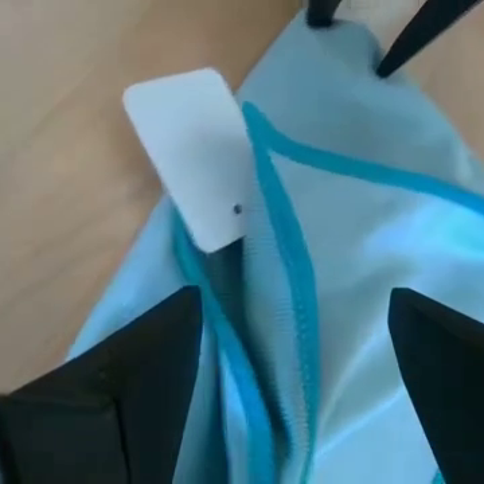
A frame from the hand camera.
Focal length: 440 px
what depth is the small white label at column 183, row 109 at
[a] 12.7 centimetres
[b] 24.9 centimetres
a
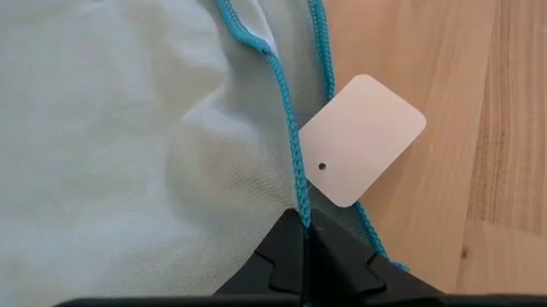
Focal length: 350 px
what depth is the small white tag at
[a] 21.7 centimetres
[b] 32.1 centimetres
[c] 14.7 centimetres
c
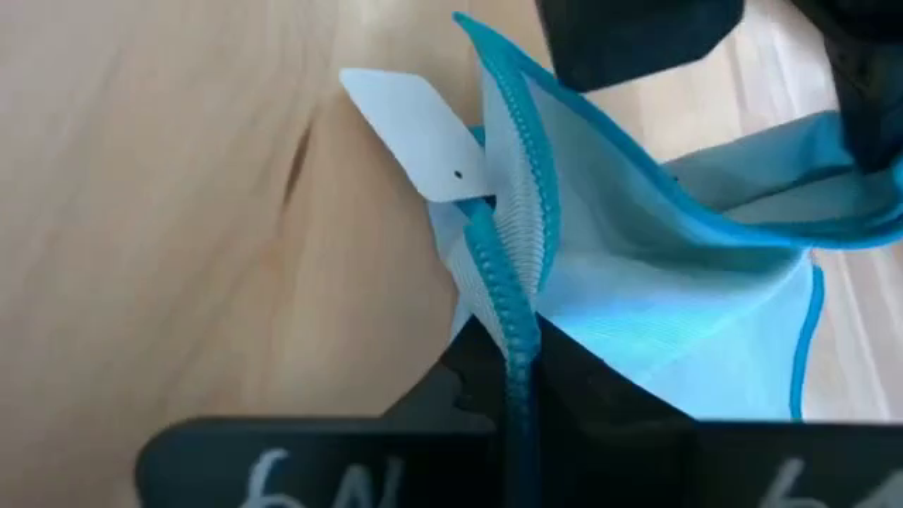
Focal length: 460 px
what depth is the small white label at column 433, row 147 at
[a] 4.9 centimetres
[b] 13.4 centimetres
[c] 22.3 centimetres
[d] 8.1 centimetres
b
